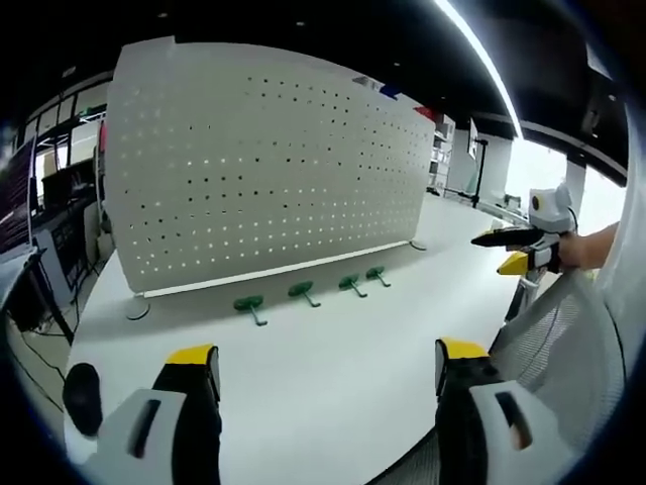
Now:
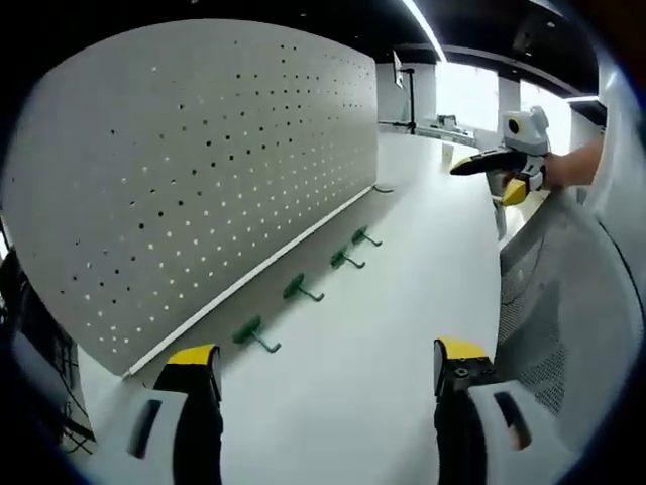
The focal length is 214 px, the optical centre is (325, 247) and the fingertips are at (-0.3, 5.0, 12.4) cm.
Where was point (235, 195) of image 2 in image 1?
[281, 204]
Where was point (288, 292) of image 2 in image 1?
[293, 291]
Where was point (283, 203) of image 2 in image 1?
[318, 225]
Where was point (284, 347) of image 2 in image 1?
[270, 325]
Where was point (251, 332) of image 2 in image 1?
[250, 306]
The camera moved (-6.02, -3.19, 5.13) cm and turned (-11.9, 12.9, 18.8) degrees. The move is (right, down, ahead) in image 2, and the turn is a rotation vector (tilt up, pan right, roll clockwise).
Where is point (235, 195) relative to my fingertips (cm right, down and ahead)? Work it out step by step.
In image 1: (281, 204)
Lens distortion: too large to triangulate
Depth by eye ≈ 25.0 cm
Right of the camera ≈ -11.5 cm
Down from the camera ≈ -6.6 cm
From the fingertips = (right, down, depth) − fingertips = (-11.5, -6.6, 25.0) − (-0.3, 5.0, 12.4) = (-11.2, -11.6, 12.6) cm
Between the fingers? no
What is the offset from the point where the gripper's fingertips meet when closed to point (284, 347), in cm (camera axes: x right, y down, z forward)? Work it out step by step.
In image 1: (270, 325)
Lens distortion: small
With the camera's turn undone = (270, 325) rotated by (11.9, -12.9, -18.8) degrees = (243, 303)
Disparity in y = 303 − 347 = -44 px
Pixels from centre = 303 − 247 = 56 px
Depth = (focal length × move down − pixels from centre × move ahead) / disparity = (214 × (-3.19) − 56 × 5.13) / (-44) = (-682.66 − 287.28) / (-44) = -969.94 / (-44) = 22.0 cm
Right of the camera ≈ -4.7 cm
Down from the camera ≈ 11.3 cm
From the fingertips = (right, down, depth) − fingertips = (-4.7, 11.3, 22.0) − (-0.3, 5.0, 12.4) = (-4.4, 6.3, 9.6) cm
Between the fingers? no
